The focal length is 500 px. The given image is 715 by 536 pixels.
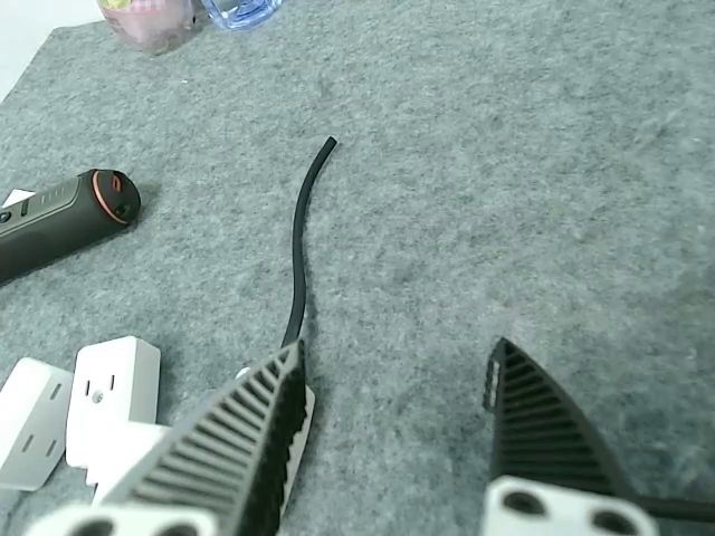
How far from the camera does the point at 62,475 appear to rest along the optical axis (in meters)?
0.216

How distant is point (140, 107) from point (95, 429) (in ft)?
0.810

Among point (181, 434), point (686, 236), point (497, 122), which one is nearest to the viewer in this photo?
point (181, 434)

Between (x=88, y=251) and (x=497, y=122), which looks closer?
(x=497, y=122)

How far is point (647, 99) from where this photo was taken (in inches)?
8.81

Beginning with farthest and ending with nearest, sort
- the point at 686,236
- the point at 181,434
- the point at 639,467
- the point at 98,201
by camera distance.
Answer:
the point at 98,201 → the point at 686,236 → the point at 639,467 → the point at 181,434

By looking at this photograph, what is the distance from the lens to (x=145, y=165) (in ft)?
1.052

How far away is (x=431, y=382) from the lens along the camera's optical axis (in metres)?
0.186

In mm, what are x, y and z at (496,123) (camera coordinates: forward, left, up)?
(244, -68, 70)

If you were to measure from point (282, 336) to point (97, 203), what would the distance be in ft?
0.440

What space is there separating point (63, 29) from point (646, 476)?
0.582m

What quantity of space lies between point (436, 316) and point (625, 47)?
6.55 inches

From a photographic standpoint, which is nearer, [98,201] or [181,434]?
[181,434]

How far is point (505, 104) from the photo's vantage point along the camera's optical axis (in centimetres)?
24.9

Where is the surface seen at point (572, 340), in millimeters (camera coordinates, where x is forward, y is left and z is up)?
(178, -76, -25)

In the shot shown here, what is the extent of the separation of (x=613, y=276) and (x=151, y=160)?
0.272 meters

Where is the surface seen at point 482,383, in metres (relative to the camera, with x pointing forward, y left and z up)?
(0.179, -0.045, -0.041)

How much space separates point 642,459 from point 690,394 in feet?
0.086

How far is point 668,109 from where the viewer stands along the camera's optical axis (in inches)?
8.55

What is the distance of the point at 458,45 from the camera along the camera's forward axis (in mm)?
286

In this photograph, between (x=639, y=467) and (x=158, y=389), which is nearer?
(x=639, y=467)

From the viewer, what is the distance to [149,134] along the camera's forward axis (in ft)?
1.112

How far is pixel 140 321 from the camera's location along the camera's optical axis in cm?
24.8
